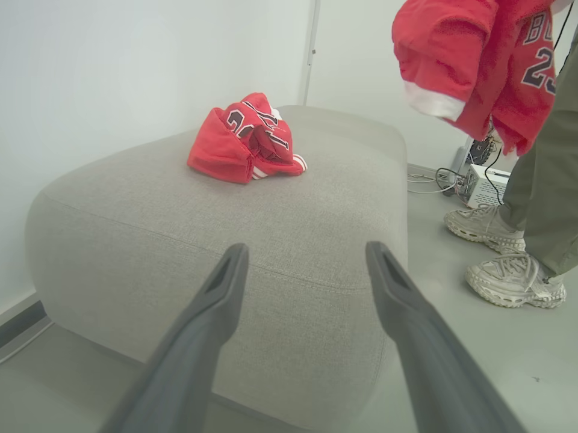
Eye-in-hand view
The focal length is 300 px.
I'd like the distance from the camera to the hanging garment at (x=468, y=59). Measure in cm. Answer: 22.2 cm.
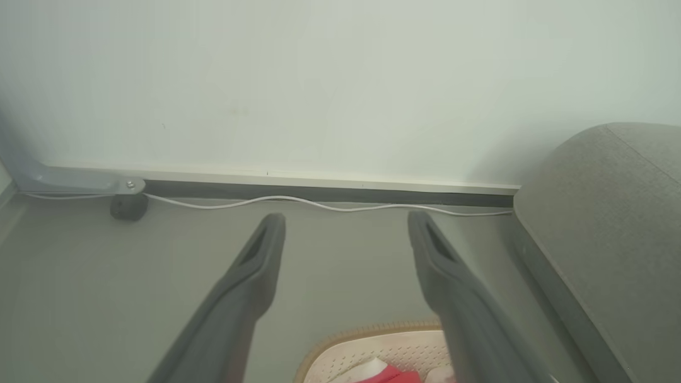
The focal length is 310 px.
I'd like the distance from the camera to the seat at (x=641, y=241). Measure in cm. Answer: 38.5 cm.
